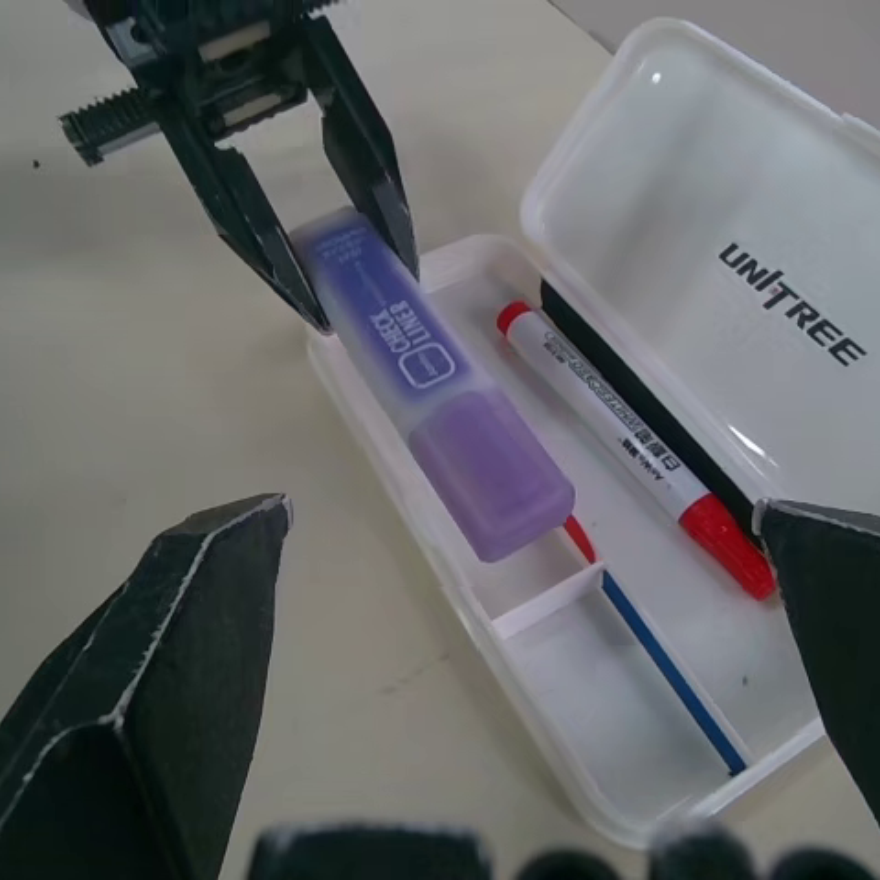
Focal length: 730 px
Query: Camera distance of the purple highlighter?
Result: 6.4 inches
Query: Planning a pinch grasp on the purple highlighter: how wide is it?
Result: 0.9 inches
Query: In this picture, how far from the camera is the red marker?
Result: 9.8 inches
